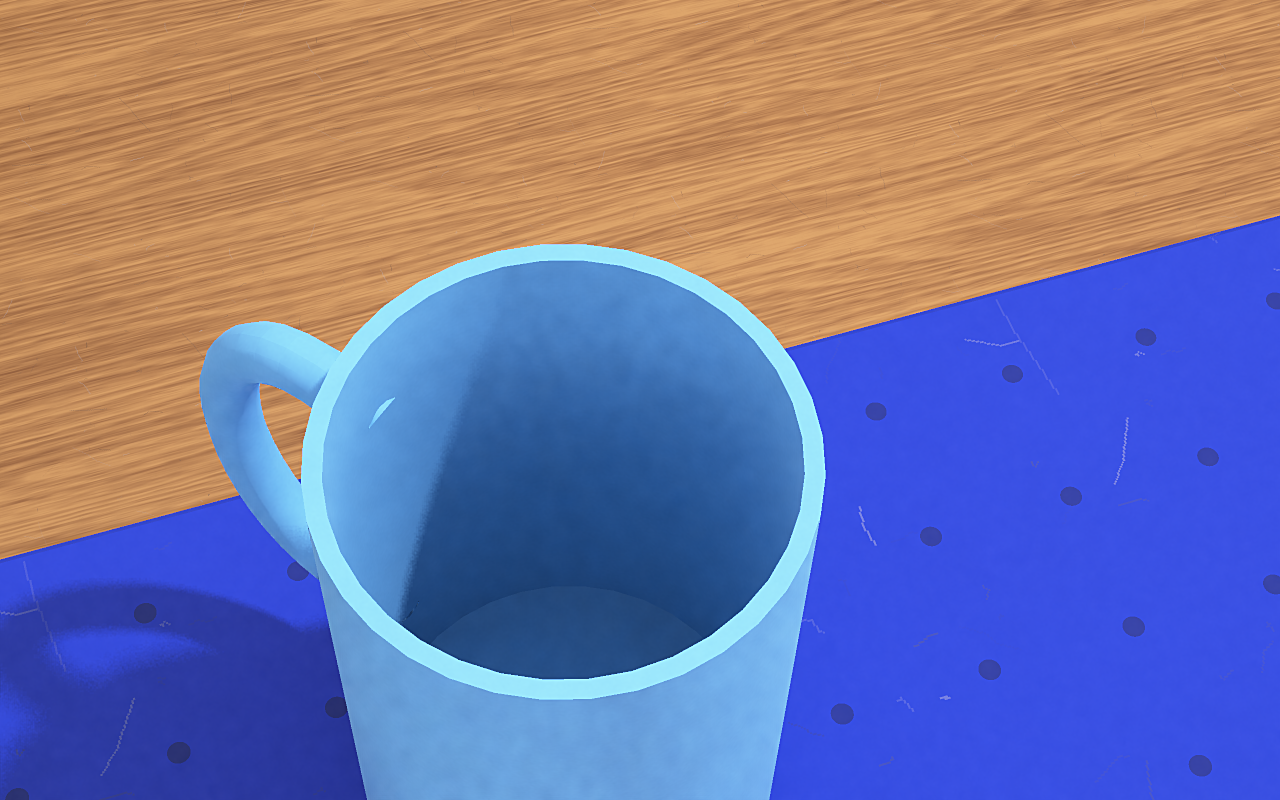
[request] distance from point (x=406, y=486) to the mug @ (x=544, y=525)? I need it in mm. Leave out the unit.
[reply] 45
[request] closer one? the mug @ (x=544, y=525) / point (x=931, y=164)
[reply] mug @ (x=544, y=525)
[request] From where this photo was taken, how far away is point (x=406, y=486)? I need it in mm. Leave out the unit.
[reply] 388
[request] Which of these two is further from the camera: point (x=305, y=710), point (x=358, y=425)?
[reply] point (x=305, y=710)
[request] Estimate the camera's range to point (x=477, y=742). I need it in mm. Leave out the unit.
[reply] 334
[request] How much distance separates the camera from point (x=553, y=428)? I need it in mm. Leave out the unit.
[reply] 397
